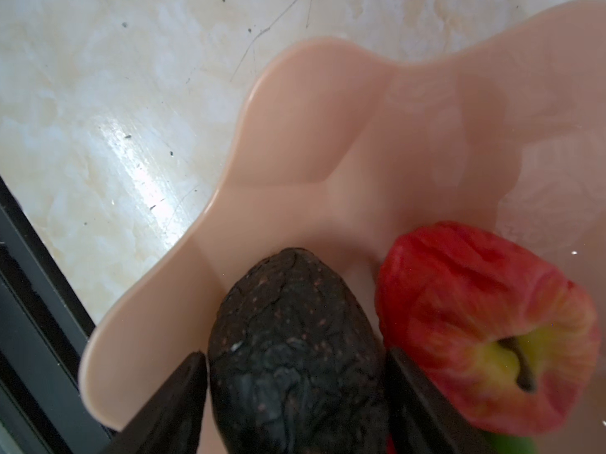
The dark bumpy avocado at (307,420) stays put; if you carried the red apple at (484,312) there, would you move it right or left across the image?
Left.
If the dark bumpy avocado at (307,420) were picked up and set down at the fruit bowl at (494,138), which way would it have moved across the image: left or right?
Right.
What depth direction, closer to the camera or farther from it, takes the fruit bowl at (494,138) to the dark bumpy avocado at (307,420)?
Closer.
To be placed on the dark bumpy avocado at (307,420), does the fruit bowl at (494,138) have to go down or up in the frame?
Down.
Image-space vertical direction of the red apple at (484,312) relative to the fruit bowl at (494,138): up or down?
Down.
